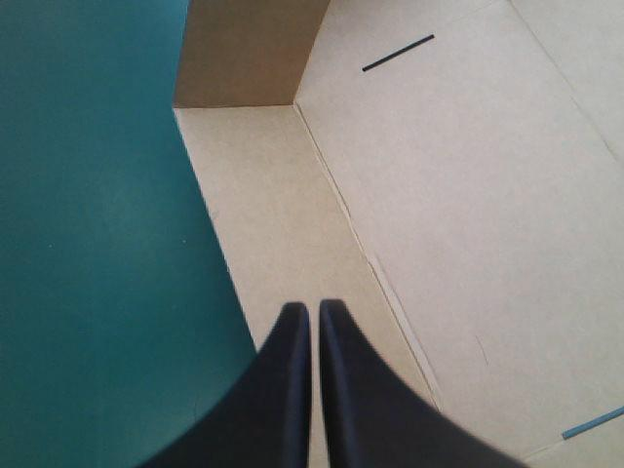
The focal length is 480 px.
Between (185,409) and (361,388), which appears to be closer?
(361,388)

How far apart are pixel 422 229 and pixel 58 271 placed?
276mm

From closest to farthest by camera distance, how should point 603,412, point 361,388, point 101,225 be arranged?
point 361,388, point 603,412, point 101,225

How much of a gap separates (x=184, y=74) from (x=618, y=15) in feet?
1.009

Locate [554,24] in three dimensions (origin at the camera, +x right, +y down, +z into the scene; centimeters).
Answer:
(17.8, -13.4, 35.2)

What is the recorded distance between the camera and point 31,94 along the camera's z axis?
17.00 inches

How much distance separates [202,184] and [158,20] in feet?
0.692

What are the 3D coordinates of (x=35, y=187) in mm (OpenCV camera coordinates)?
(-224, -18, 401)

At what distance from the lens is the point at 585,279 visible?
30.1cm

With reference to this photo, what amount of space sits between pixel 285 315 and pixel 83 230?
322 millimetres

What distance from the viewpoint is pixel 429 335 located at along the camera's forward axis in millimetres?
309

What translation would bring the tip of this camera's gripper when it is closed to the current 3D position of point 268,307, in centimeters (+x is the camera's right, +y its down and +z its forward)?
(-2.4, 2.5, 15.7)

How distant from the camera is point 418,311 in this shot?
1.031 feet

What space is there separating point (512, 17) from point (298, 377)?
0.360 m

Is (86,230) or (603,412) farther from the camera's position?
(86,230)

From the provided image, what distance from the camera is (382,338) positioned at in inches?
12.32

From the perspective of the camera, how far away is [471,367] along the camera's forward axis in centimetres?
29.9

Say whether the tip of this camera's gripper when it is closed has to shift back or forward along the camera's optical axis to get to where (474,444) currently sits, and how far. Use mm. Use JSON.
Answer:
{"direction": "back", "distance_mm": 59}

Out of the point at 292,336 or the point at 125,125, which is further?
the point at 125,125

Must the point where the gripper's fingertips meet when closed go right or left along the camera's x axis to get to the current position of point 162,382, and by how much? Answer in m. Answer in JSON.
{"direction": "left", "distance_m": 0.102}

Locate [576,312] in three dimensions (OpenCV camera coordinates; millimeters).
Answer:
(163, 63, 297)

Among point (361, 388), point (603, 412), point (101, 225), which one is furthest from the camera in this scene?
point (101, 225)

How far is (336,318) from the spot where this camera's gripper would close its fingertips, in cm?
1.8

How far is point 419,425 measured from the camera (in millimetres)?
67

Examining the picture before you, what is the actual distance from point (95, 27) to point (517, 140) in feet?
1.220

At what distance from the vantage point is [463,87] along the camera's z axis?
352mm

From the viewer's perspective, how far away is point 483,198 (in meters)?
0.327
